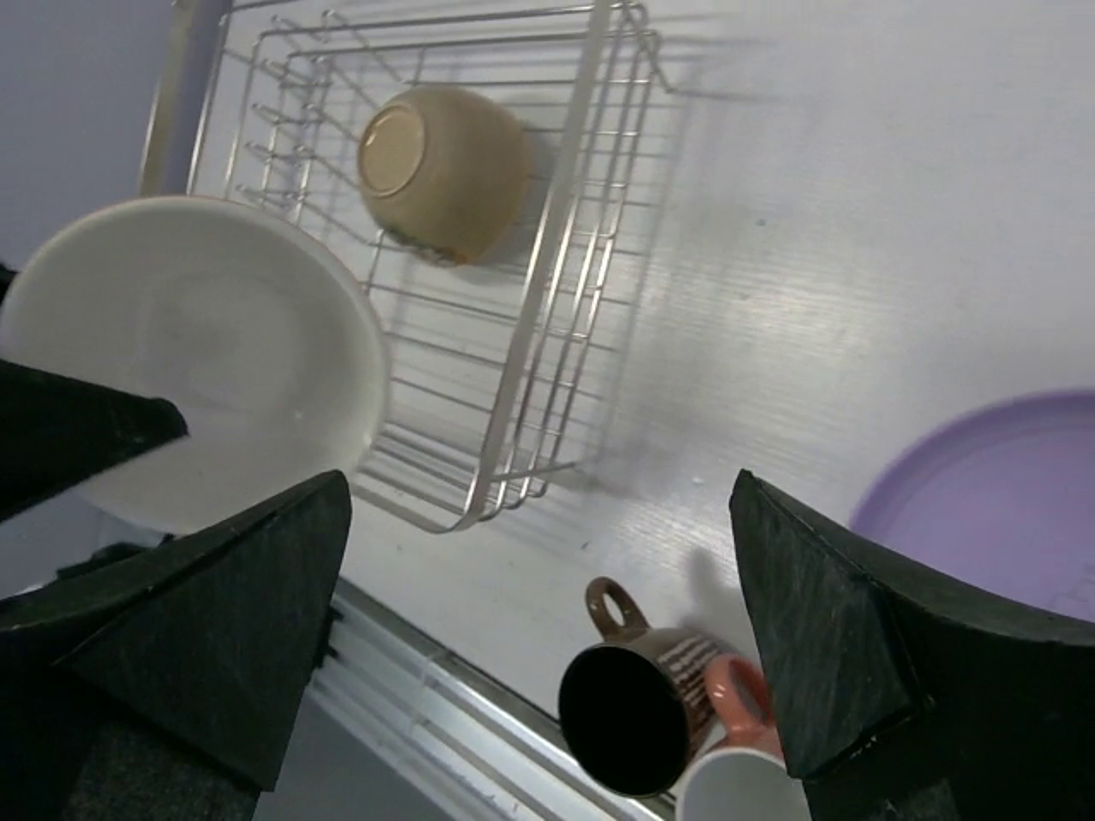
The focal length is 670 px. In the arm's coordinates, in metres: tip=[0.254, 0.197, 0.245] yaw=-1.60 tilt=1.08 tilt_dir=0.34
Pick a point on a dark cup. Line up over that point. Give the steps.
Dark cup: at (637, 714)
Where the gripper would land: (813, 479)
Error right in the picture ≈ -0.074 m
Error up in the picture ≈ -0.116 m
Picture right, in the arm's axes = (cos(yaw), sin(yaw)) = (cos(-1.60), sin(-1.60)) = (-0.029, -1.000)
Picture up, in the arm's axes = (-sin(yaw), cos(yaw)) = (1.000, -0.029)
Move = error right × picture right + error up × picture up = -0.074 × (-0.029, -1.000) + (-0.116) × (1.000, -0.029) = (-0.114, 0.077) m
Target = tip + move = (0.254, 0.197) + (-0.114, 0.077) = (0.140, 0.274) m
Length of the move = √((-0.114)² + 0.077²) = 0.138 m
Lined up to begin with (within 0.02 m)? 0.138 ≥ 0.02, so no
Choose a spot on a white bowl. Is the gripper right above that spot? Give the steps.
White bowl: at (199, 303)
Where the gripper would land: (813, 479)
Error right in the picture ≈ -0.139 m
Error up in the picture ≈ 0.060 m
Picture right, in the arm's axes = (cos(yaw), sin(yaw)) = (cos(-1.60), sin(-1.60)) = (-0.029, -1.000)
Picture up, in the arm's axes = (-sin(yaw), cos(yaw)) = (1.000, -0.029)
Move = error right × picture right + error up × picture up = -0.139 × (-0.029, -1.000) + 0.060 × (1.000, -0.029) = (0.064, 0.137) m
Target = tip + move = (0.254, 0.197) + (0.064, 0.137) = (0.318, 0.334) m
Length of the move = √(0.064² + 0.137²) = 0.151 m
Lined up (within 0.02 m)? 0.151 ≥ 0.02, so no
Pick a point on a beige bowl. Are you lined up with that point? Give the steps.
Beige bowl: at (442, 154)
Where the gripper would land: (813, 479)
Error right in the picture ≈ -0.178 m
Error up in the picture ≈ 0.184 m
Picture right, in the arm's axes = (cos(yaw), sin(yaw)) = (cos(-1.60), sin(-1.60)) = (-0.029, -1.000)
Picture up, in the arm's axes = (-sin(yaw), cos(yaw)) = (1.000, -0.029)
Move = error right × picture right + error up × picture up = -0.178 × (-0.029, -1.000) + 0.184 × (1.000, -0.029) = (0.189, 0.173) m
Target = tip + move = (0.254, 0.197) + (0.189, 0.173) = (0.443, 0.370) m
Length of the move = √(0.189² + 0.173²) = 0.256 m
Lined up (within 0.02 m)? 0.256 ≥ 0.02, so no
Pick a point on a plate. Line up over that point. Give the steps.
Plate: at (986, 503)
Where the gripper would land: (813, 479)
Error right in the picture ≈ 0.075 m
Error up in the picture ≈ -0.011 m
Picture right, in the arm's axes = (cos(yaw), sin(yaw)) = (cos(-1.60), sin(-1.60)) = (-0.029, -1.000)
Picture up, in the arm's axes = (-sin(yaw), cos(yaw)) = (1.000, -0.029)
Move = error right × picture right + error up × picture up = 0.075 × (-0.029, -1.000) + (-0.011) × (1.000, -0.029) = (-0.013, -0.075) m
Target = tip + move = (0.254, 0.197) + (-0.013, -0.075) = (0.241, 0.122) m
Length of the move = √((-0.013)² + (-0.075)²) = 0.076 m
Lined up to begin with (within 0.02 m)? 0.076 ≥ 0.02, so no
